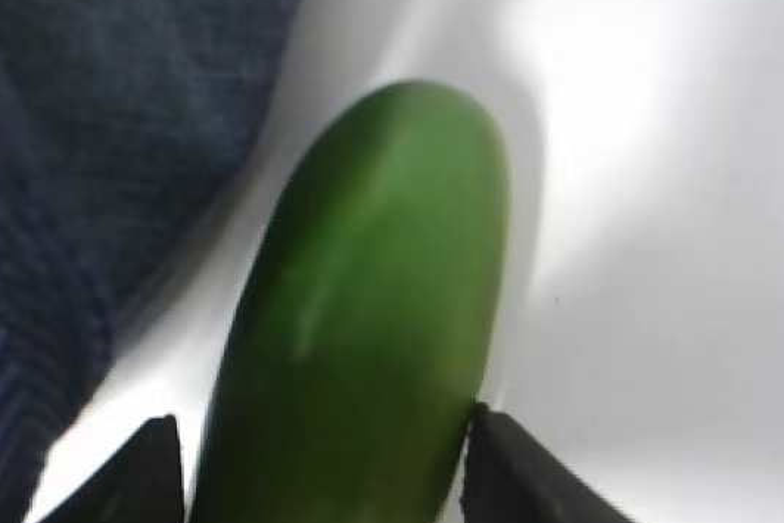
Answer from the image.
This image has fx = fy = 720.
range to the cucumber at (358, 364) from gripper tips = 0.019 meters.
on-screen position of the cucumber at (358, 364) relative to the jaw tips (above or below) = Above.
